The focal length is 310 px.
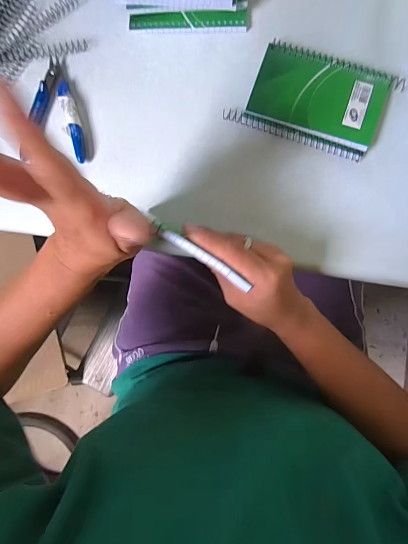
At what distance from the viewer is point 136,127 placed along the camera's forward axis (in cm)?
33.3

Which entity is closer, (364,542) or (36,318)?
(364,542)

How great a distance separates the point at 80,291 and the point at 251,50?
30.0 cm

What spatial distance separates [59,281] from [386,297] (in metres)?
1.131

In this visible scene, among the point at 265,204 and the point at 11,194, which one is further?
the point at 265,204

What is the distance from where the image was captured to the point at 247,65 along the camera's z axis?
0.312 meters

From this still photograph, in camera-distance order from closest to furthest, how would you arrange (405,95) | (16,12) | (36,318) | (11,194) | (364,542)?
(11,194) < (364,542) < (36,318) < (405,95) < (16,12)

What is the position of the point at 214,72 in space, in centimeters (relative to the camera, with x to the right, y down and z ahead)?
(1.2, -21.7, 31.8)

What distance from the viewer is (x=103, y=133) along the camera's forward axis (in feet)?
1.096

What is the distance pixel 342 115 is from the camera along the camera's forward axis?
29.5 centimetres

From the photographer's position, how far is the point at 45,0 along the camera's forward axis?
0.334m

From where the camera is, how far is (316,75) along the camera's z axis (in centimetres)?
29.8

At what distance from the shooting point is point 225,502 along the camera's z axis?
0.659 feet

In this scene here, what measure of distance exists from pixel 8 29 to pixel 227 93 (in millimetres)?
264

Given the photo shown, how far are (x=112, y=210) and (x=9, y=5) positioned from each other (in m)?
0.347

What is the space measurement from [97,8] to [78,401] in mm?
1209

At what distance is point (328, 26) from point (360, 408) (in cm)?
38.9

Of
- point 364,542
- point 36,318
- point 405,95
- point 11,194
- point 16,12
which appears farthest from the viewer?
point 16,12

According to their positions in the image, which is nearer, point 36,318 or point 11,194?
point 11,194

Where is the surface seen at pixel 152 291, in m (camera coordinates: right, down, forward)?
(-0.074, 0.025, 0.462)

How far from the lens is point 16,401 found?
44.62 inches

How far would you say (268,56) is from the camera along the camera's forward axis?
302 mm

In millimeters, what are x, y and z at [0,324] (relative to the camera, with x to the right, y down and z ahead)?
(-156, 38, 250)
